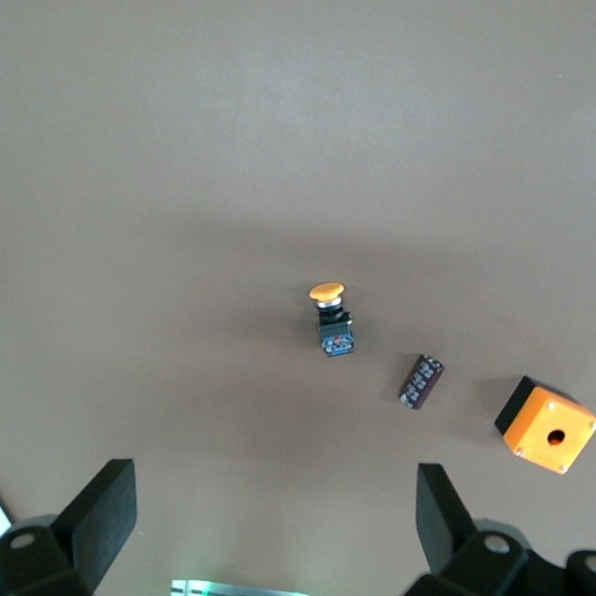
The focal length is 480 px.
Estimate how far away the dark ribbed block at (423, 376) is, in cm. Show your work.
True size: about 6.6 cm
Endpoints: (406, 406), (434, 359)
Size in the image = sqrt((434 - 406)^2 + (406 - 359)^2) = 55 px
Distance from the camera = focal length * true size / size in the image = 480 * 6.6 / 55 = 57.6 cm
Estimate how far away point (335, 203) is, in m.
0.534
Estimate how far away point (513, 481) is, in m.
0.635
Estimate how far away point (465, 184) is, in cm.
52.8
